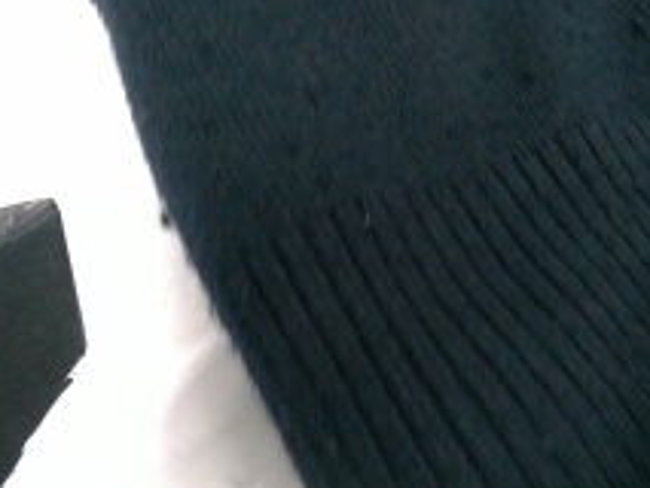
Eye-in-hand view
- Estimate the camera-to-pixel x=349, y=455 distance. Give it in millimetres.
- The camera is 86 mm from pixel x=349, y=455.
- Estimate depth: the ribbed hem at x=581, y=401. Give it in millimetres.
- Maybe 88 mm.
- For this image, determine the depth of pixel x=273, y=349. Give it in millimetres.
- I'd say 91 mm.
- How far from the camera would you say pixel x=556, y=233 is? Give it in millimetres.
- It's 104 mm away.
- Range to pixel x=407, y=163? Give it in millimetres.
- I'd say 111 mm.
